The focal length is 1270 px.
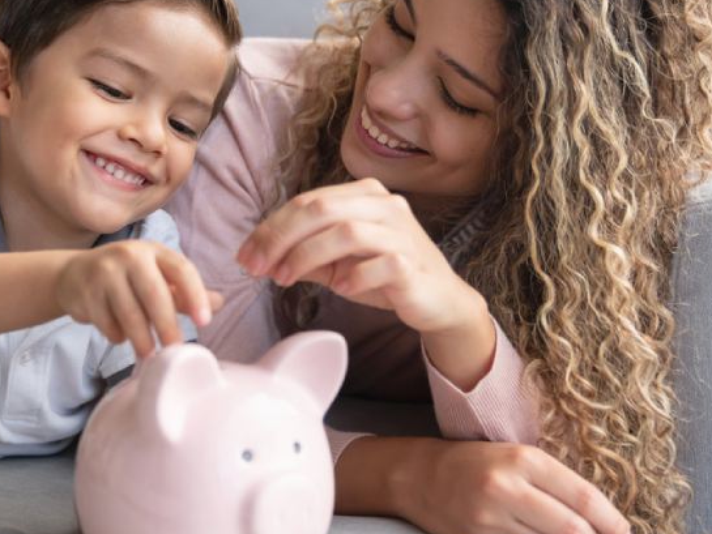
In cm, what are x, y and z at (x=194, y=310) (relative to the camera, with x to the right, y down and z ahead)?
(-10, 3, 76)

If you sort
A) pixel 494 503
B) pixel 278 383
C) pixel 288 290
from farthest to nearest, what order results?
pixel 288 290 → pixel 494 503 → pixel 278 383

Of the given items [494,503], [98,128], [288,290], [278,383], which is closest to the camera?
[278,383]

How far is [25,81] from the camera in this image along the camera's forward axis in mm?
1189

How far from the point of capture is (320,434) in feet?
2.65

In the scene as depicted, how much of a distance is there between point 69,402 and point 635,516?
0.51 meters

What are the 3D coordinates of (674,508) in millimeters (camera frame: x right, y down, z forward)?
(255, 195, 1051)

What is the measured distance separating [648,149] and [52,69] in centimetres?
54

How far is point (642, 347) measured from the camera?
1047 mm

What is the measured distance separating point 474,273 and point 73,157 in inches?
14.9

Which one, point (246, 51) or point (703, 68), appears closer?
point (703, 68)

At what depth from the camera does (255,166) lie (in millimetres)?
1314

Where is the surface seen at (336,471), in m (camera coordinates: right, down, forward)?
(-0.02, 0.17, 1.08)

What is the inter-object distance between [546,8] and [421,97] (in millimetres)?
132

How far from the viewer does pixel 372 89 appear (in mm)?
1149

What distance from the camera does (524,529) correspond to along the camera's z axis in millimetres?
943

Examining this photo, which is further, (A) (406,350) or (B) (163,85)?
(A) (406,350)

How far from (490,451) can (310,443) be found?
26cm

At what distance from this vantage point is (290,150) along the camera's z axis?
1.33m

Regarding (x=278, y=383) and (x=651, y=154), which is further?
(x=651, y=154)

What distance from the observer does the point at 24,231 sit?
1226mm

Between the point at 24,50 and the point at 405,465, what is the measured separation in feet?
1.76

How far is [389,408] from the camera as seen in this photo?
140cm
